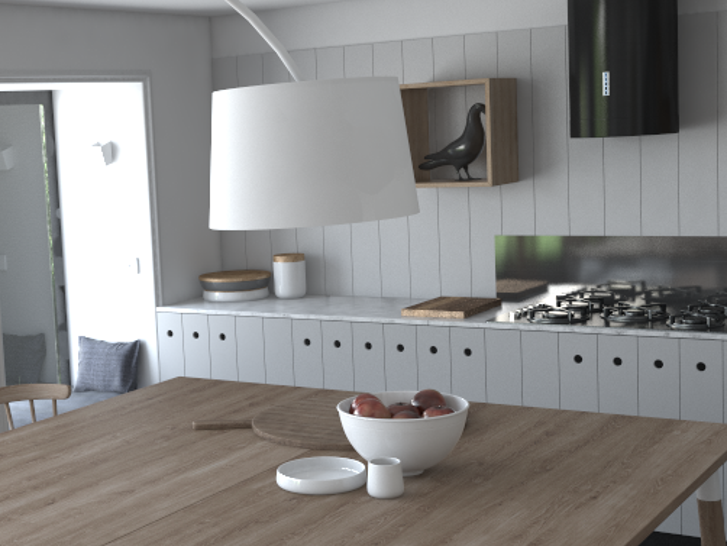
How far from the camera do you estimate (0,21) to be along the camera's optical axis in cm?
513

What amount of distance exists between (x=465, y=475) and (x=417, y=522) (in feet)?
1.21

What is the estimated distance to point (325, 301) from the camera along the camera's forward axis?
6062 millimetres

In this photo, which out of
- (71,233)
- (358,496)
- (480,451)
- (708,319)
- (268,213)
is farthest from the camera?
(71,233)

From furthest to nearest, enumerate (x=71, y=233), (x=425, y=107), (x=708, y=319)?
1. (x=71, y=233)
2. (x=425, y=107)
3. (x=708, y=319)

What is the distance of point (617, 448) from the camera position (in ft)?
10.8

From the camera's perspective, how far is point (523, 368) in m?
5.23

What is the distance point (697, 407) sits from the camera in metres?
4.93

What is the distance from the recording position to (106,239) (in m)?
6.20

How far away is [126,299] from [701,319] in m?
2.68

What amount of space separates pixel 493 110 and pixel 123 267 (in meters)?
1.94

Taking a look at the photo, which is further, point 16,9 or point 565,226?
point 565,226

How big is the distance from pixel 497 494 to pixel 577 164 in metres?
2.91

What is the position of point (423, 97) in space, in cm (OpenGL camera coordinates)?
(26, 79, -587)

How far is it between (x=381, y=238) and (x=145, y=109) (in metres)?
1.28

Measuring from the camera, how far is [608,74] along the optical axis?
200 inches

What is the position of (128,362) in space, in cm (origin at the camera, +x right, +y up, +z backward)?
(-114, -44, -612)

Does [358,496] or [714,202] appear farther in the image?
[714,202]

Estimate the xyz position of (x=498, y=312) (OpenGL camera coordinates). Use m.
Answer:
(0.57, -0.17, -5.56)

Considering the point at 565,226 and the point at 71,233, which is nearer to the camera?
the point at 565,226

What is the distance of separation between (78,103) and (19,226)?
2.21 ft

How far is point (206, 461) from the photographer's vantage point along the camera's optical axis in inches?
129

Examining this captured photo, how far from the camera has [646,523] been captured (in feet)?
8.90
